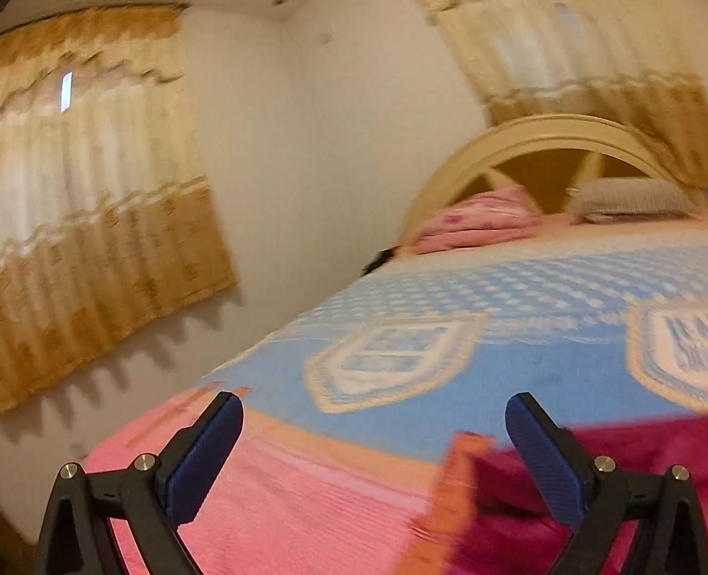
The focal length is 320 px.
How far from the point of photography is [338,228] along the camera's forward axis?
230.2 centimetres

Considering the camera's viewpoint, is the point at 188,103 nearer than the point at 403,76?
Yes

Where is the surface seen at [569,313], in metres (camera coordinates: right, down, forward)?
(0.390, 0.043, 0.479)

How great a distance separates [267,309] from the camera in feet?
5.916

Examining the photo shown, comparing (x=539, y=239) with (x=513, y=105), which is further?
(x=513, y=105)

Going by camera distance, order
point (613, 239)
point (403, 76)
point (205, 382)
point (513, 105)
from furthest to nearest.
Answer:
1. point (403, 76)
2. point (513, 105)
3. point (613, 239)
4. point (205, 382)

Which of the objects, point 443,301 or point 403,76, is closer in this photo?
point 443,301

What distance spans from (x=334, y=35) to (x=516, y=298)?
7.370 feet

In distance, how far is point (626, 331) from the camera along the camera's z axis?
1.152ft

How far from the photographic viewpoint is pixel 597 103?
1026mm

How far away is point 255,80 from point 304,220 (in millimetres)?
1078

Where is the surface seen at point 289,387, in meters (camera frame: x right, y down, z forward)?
(-0.120, 0.182, 0.550)

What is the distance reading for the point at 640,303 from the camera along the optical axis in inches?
15.55

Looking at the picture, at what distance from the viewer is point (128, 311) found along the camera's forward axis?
1.149m

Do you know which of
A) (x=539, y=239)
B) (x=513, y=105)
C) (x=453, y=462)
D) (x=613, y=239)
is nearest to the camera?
(x=453, y=462)

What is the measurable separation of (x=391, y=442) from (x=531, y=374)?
0.678ft

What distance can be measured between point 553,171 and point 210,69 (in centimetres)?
208.0

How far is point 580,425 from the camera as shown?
0.248 meters

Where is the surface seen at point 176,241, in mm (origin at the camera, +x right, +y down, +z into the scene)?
(-862, -232, 1357)

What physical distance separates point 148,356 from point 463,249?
1.500 meters

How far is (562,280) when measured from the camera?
0.622 m

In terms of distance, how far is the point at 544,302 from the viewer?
1.824ft

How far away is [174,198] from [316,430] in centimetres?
141.7
